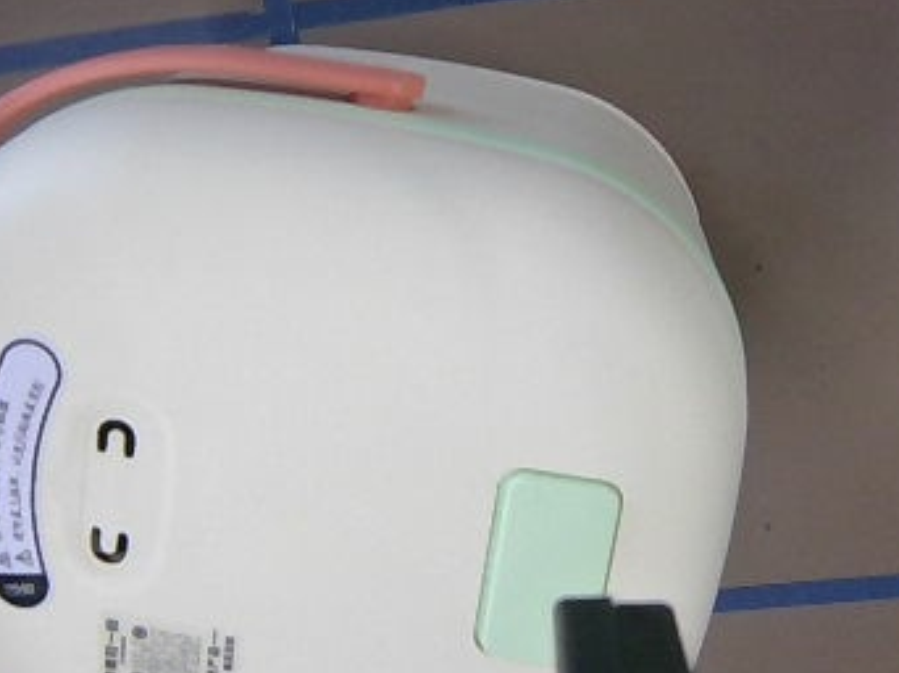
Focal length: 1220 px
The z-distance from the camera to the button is 9.9 inches.
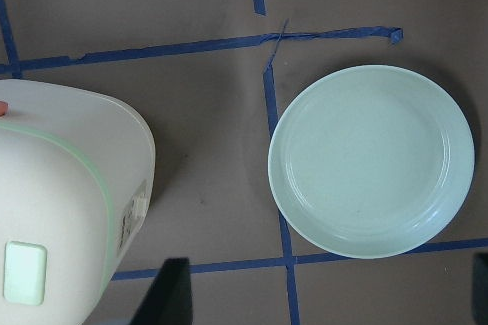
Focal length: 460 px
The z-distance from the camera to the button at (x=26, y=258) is 11.5 inches.
